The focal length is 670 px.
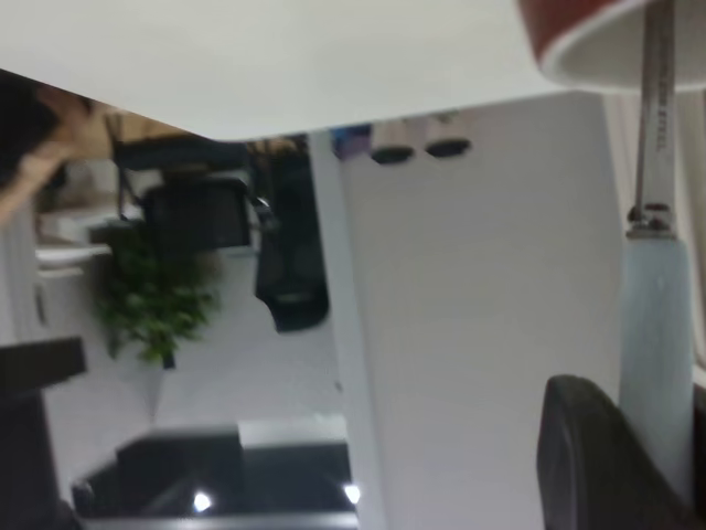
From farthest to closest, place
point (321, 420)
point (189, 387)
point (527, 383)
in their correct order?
point (189, 387) > point (321, 420) > point (527, 383)

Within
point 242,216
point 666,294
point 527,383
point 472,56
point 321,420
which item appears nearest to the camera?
point 666,294

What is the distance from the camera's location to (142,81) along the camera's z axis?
40.1 centimetres

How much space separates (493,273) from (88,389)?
4.188 m

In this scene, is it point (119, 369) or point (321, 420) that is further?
point (119, 369)

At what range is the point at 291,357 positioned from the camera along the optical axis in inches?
176.20

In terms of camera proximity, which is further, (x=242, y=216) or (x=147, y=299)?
(x=147, y=299)

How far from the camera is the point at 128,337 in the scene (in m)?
5.003

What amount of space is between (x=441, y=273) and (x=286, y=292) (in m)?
1.881

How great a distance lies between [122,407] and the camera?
198.69 inches

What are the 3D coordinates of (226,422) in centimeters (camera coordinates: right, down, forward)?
(-92.6, 103.5, 469.6)

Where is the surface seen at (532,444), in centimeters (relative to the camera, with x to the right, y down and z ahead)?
(36.0, 36.0, 142.6)

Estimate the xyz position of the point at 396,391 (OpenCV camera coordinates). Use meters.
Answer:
(0.079, 0.261, 1.489)

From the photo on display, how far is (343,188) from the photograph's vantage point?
1.485 m

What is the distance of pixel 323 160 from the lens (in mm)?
1491

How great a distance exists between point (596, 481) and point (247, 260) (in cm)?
457.2

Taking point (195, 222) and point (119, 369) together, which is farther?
point (119, 369)

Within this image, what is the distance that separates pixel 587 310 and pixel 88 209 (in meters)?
2.884

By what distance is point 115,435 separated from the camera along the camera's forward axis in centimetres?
501.9

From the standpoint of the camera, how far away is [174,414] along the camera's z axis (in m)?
4.863

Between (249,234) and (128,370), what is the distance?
249.7 centimetres

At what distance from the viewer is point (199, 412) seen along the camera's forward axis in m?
4.786

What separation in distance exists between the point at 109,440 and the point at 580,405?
5.369 meters
